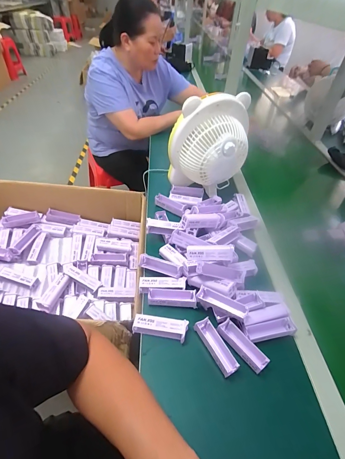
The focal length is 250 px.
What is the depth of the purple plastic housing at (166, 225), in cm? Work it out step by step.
Edges: (146, 225), (182, 229)
True size ≈ 9.1 cm
Size in pixels = sqrt((182 - 146)^2 + (229 - 225)^2) = 36 px
Depth = focal length * true size / size in pixels = 250 * 9.1 / 36 = 63.2 cm
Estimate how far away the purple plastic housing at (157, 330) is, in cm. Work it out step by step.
Edges: (134, 319), (186, 332)
True size ≈ 10.2 cm
Size in pixels = sqrt((186 - 134)^2 + (332 - 319)^2) = 54 px
Depth = focal length * true size / size in pixels = 250 * 10.2 / 54 = 47.2 cm
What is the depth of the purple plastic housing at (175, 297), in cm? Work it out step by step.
Edges: (147, 298), (196, 299)
True size ≈ 10.1 cm
Size in pixels = sqrt((196 - 147)^2 + (299 - 298)^2) = 49 px
Depth = focal length * true size / size in pixels = 250 * 10.1 / 49 = 51.5 cm
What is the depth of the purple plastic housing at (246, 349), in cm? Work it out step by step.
Edges: (220, 323), (264, 368)
True size ≈ 11.3 cm
Size in pixels = sqrt((264 - 220)^2 + (368 - 323)^2) = 63 px
Depth = focal length * true size / size in pixels = 250 * 11.3 / 63 = 44.8 cm
